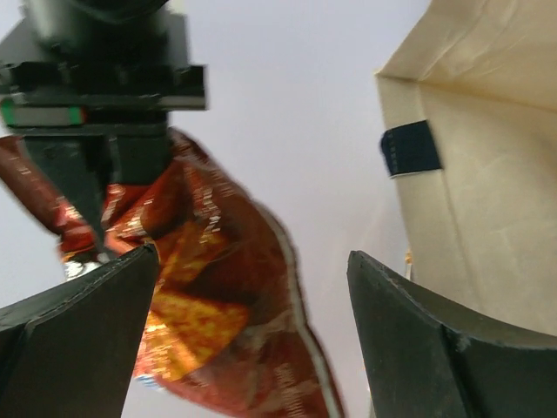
> is the tote located at (x=506, y=218) more right than the gripper fingers
Reply YES or NO.
YES
> How far past the fingertips, in the pointing direction, is the tote located at (x=506, y=218)? Reply in plain English.
Something like 4.9 centimetres.
